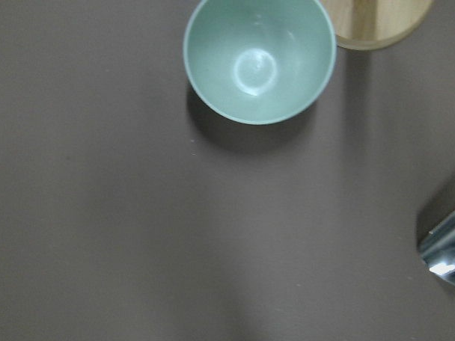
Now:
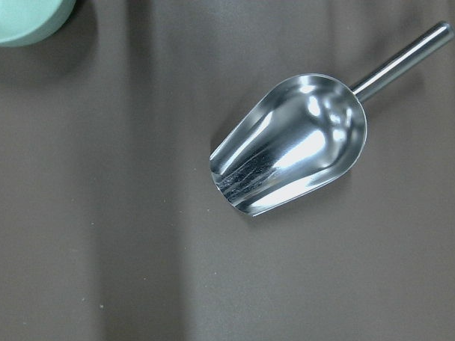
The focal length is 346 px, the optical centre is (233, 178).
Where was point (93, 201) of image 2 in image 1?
[302, 262]
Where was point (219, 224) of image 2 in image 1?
[419, 292]
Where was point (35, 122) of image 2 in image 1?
[253, 184]
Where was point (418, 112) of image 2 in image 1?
out of view
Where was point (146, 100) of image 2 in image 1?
[358, 171]
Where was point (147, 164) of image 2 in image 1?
[356, 231]
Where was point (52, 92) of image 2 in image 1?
[271, 158]
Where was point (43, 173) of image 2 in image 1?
[257, 233]
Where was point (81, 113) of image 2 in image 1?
[297, 179]
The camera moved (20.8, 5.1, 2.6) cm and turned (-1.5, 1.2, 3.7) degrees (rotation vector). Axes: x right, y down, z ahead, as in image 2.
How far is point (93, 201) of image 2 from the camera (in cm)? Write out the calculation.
Match in image 1: (302, 262)
Lens distortion: small
With the camera's turn undone = (302, 262) rotated by (1.5, -1.2, -3.7) degrees = (299, 248)
Shift in x = 299 - 93 = 206 px
Pixels from centre = 299 - 233 = 66 px
Depth = (focal length * move right - pixels from centre * move ahead) / shift = (346 * 20.8 - 66 * 2.6) / 206 = (7196.8 - 171.6) / 206 = 7025.2 / 206 = 34.1 cm
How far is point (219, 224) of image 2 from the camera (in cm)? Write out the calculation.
Match in image 1: (419, 292)
Lens distortion: small
With the camera's turn undone = (419, 292) rotated by (1.5, -1.2, -3.7) degrees = (415, 269)
Shift in x = 415 - 219 = 196 px
Pixels from centre = 415 - 233 = 182 px
Depth = (focal length * move right - pixels from centre * move ahead) / shift = (346 * 20.8 - 182 * 2.6) / 196 = (7196.8 - 473.2) / 196 = 6723.6 / 196 = 34.3 cm
